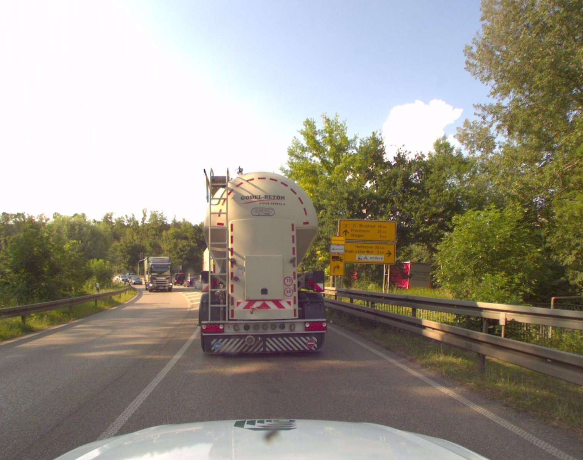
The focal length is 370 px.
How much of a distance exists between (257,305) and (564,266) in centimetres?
2592

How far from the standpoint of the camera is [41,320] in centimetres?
1271

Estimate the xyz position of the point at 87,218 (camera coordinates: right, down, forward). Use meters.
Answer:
(-26.65, -1.57, 47.07)

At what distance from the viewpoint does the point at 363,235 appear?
18.2 m

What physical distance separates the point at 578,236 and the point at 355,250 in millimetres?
19591

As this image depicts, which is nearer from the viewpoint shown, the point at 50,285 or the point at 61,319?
the point at 61,319

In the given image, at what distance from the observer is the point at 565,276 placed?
985 inches

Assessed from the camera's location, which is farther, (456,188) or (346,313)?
(456,188)

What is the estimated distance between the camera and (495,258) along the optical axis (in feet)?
48.8

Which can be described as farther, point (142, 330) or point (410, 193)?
point (410, 193)

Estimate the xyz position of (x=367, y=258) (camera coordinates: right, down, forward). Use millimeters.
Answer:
(3522, 1378, 18078)

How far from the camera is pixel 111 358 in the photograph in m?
6.61

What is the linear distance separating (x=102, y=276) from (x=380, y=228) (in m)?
28.2

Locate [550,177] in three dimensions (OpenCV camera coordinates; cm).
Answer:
(1756, -337, 2797)

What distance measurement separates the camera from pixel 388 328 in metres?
9.67

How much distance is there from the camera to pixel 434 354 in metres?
7.09

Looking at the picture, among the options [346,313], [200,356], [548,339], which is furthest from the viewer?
[346,313]

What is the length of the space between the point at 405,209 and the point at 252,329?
19627 mm

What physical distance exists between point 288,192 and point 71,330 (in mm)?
8316

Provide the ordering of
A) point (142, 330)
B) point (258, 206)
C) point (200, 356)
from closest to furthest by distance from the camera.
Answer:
1. point (200, 356)
2. point (258, 206)
3. point (142, 330)

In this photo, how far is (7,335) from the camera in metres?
9.43

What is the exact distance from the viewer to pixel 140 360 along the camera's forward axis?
6.47 meters

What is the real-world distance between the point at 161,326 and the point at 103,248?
4008 centimetres
